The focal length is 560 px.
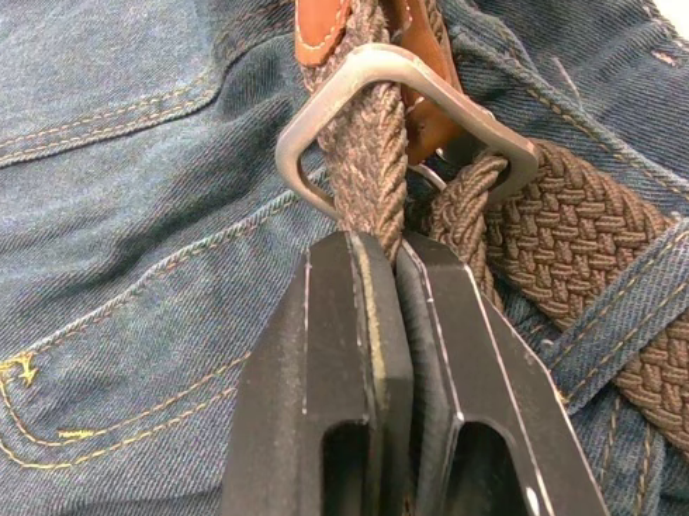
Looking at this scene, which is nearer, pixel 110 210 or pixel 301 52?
pixel 301 52

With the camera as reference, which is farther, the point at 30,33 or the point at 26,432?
the point at 30,33

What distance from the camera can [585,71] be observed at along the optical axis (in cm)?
11.7

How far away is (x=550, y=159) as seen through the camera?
0.096 metres

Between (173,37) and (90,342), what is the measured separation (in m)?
0.091

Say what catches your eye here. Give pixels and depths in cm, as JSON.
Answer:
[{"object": "buckle", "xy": [409, 127], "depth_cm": 9.2}, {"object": "braided belt", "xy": [369, 160], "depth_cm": 8.6}]

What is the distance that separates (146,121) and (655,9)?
0.423ft

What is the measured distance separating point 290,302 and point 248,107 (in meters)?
0.088

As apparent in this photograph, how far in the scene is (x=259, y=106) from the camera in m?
0.139

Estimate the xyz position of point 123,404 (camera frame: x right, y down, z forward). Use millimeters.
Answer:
(-51, 33, 127)

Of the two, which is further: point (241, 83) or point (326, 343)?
point (241, 83)

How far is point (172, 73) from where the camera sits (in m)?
0.157

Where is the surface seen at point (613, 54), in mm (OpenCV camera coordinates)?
(57, -43, 115)

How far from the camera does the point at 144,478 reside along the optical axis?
119mm

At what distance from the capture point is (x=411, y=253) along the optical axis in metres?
0.076

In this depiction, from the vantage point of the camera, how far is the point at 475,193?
9.1cm

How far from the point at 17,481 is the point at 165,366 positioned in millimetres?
43

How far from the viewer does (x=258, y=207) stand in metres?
0.133
